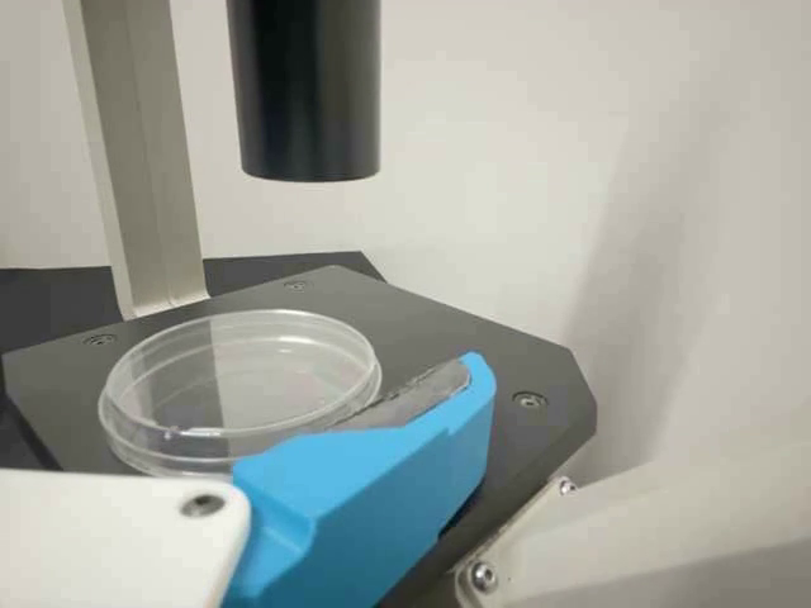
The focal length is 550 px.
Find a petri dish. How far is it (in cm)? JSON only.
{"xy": [218, 386], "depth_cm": 19.0}
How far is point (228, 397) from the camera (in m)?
0.185
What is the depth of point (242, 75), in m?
0.167
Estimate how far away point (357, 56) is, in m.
0.166
